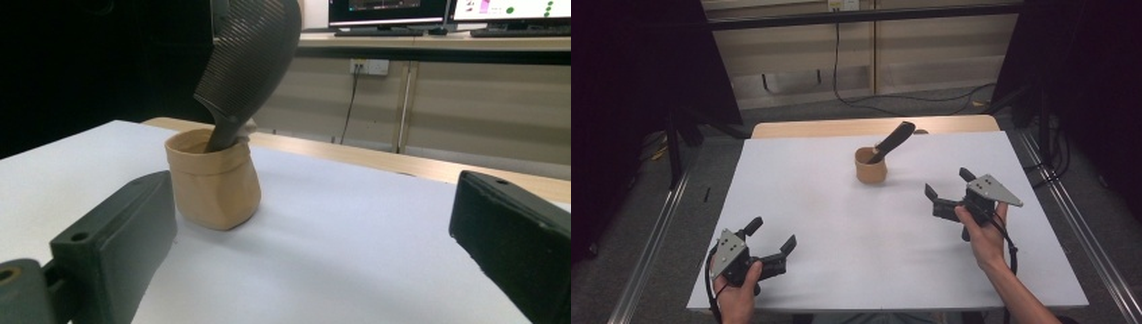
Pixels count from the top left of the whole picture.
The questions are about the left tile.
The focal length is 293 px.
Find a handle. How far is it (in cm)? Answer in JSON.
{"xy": [224, 132], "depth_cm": 23.7}
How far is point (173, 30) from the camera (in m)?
1.24
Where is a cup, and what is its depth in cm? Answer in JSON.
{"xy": [214, 178], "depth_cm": 24.7}
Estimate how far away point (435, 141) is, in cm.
137.8
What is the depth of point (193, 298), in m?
0.21
